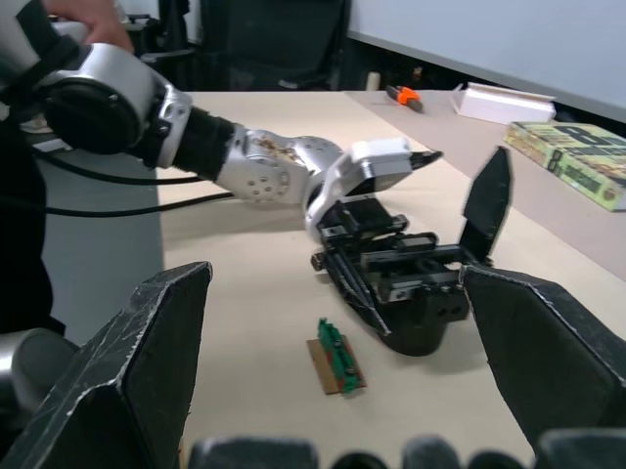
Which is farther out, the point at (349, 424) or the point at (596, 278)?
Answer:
The point at (596, 278) is further away.
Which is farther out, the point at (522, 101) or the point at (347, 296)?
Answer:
The point at (522, 101) is further away.
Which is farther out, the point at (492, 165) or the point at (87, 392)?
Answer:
The point at (492, 165) is further away.
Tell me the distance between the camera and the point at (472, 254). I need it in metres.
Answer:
0.232 meters from the camera.
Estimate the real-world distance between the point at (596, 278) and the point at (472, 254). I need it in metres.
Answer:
roughly 0.177 meters
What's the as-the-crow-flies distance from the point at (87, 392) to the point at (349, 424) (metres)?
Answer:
Straight line: 0.174 meters.
